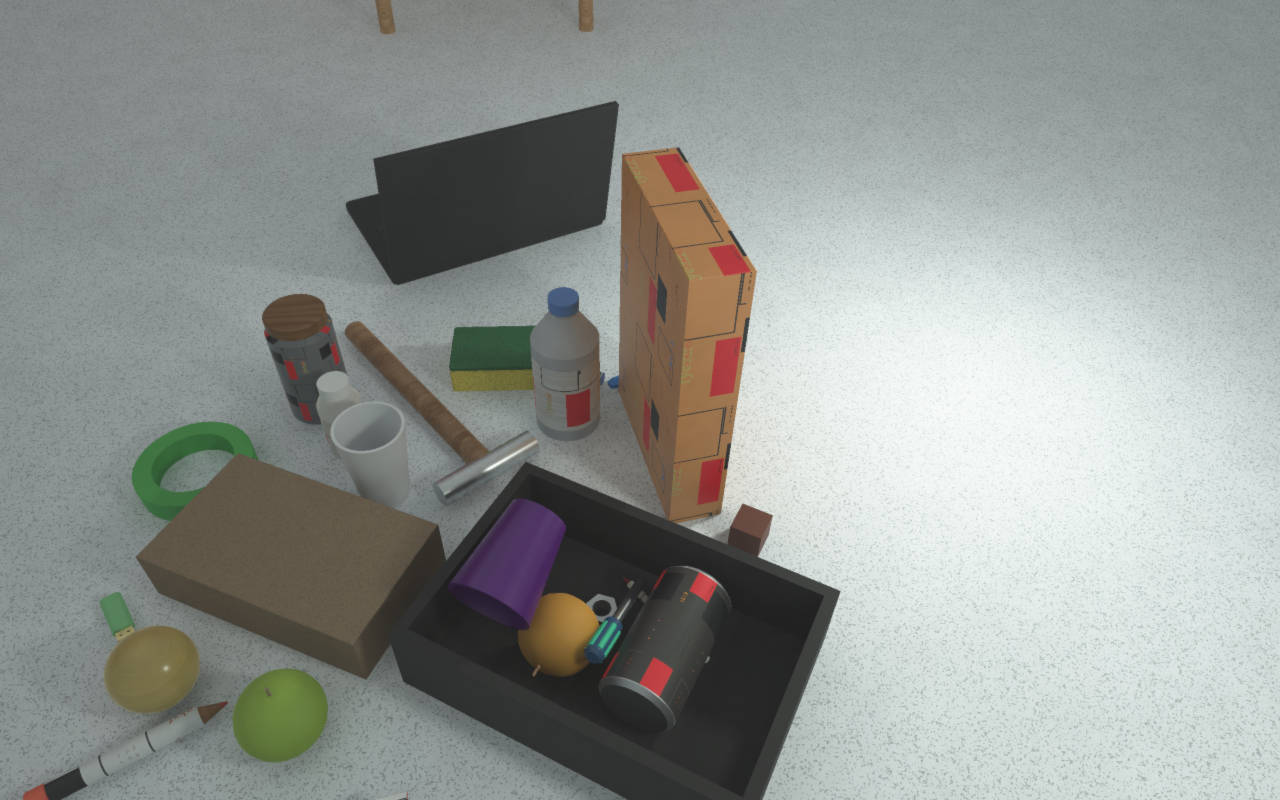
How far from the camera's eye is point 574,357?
84.0cm

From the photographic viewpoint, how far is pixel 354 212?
1.20m

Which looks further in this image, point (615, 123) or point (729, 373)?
point (615, 123)

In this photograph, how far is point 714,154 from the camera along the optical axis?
1364 millimetres

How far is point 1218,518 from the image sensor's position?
86.9cm

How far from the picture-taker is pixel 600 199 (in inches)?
46.15

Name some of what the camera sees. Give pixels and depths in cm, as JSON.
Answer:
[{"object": "bottle", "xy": [566, 369], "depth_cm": 84.8}, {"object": "box", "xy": [296, 562], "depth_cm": 73.4}]

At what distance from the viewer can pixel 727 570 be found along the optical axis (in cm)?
74.3

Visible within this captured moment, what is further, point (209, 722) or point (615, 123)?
point (615, 123)

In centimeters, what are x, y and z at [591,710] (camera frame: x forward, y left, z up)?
(70.5, 3.9, -25.2)

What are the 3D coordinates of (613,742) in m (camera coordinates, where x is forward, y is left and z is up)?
(0.613, 0.019, -0.241)

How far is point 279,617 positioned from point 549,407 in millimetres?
321

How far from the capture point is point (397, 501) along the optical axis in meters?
0.85

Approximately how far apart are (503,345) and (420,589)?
1.004ft

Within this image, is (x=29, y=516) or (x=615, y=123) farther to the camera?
(x=615, y=123)

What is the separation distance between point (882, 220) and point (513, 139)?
1.788 feet

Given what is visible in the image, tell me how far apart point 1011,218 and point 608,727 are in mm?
950

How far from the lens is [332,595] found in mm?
712
